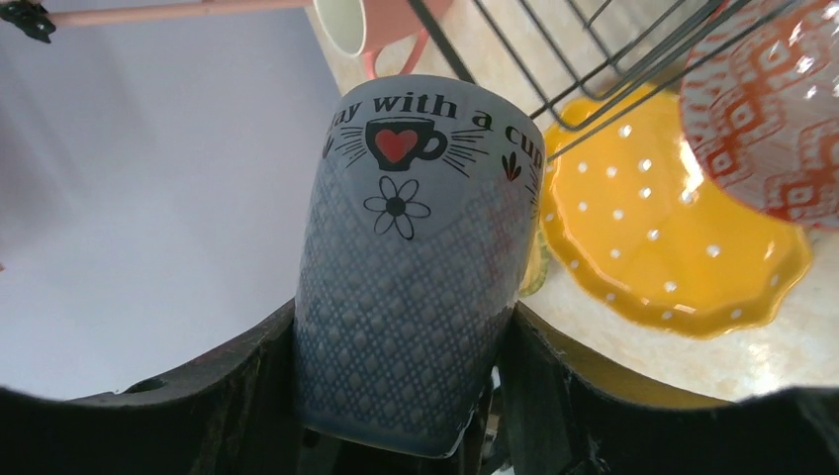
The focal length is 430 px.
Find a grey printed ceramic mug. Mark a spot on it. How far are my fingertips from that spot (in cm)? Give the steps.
Where the fingertips would meet: pixel (408, 299), depth ≈ 14.9 cm
Grey printed ceramic mug: pixel (420, 230), depth ≈ 9.6 cm
Forward = object depth - fingertip depth = 9.6 - 14.9 = -5.3 cm
Right of the fingertips ≈ 0.4 cm
Down from the fingertips ≈ -2.3 cm
Straight-line distance = √(forward² + right² + down²) = √((-5.3)² + 0.4² + (-2.3)²) = 5.8 cm
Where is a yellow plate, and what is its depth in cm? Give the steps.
Location: (692, 262)
Edges: (582, 142), (755, 325)
Size in pixels = √((755 - 582)² + (325 - 142)²) = 252 px
True size ≈ 16.8 cm
Depth = focal length · true size / size in pixels = 430 · 16.8 / 252 = 28.7 cm
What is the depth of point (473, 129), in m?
0.103
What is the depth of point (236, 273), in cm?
64.4
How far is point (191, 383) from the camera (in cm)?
7.2
